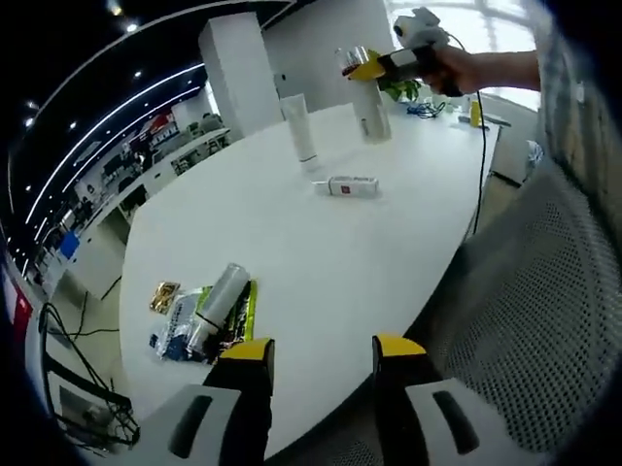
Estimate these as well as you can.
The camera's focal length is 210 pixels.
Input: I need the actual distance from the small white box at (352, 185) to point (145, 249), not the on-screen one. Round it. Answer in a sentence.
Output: The straight-line distance between the small white box at (352, 185) and point (145, 249) is 21 inches.
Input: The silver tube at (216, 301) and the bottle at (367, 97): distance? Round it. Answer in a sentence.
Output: Measured in 3D, the distance from the silver tube at (216, 301) to the bottle at (367, 97) is 13 inches.
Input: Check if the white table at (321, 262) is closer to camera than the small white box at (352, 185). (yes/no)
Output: Yes
